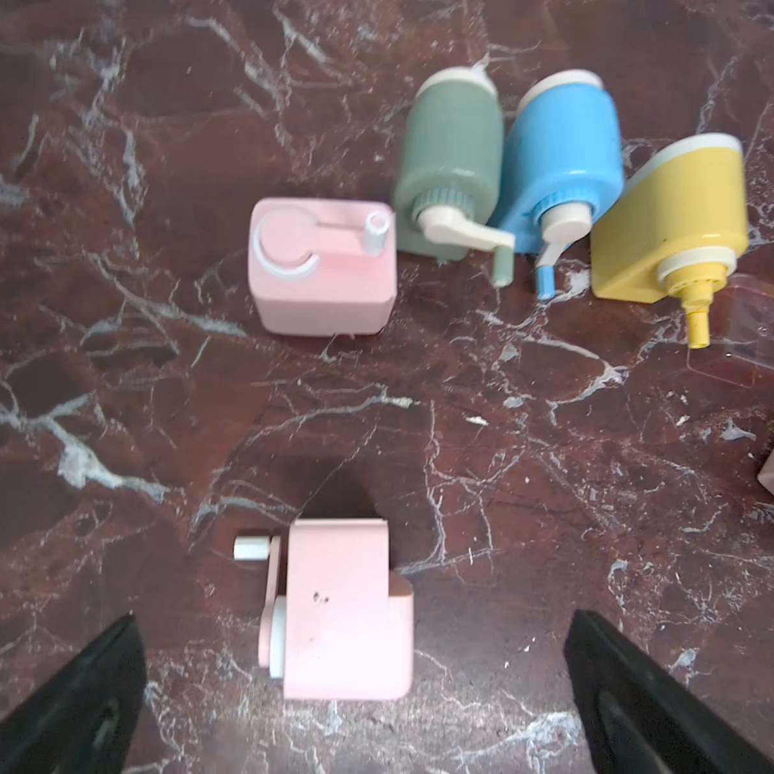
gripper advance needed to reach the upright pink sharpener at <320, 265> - 16.4 centimeters
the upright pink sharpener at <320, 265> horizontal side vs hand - Left
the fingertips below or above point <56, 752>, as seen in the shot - Above
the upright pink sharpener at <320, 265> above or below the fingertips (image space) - Above
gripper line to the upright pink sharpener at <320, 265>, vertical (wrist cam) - Up 3.8 centimeters
